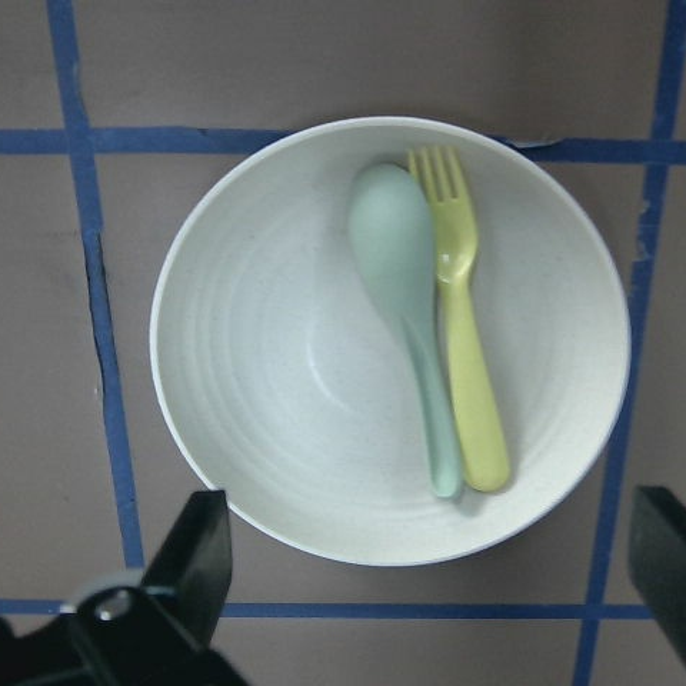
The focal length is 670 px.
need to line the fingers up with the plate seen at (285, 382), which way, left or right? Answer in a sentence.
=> Horizontally, the plate seen at (285, 382) is offset from the gripper to the left.
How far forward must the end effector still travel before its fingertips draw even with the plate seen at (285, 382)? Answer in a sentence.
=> To be level with the plate seen at (285, 382), the gripper must still advance 0.147 meters.
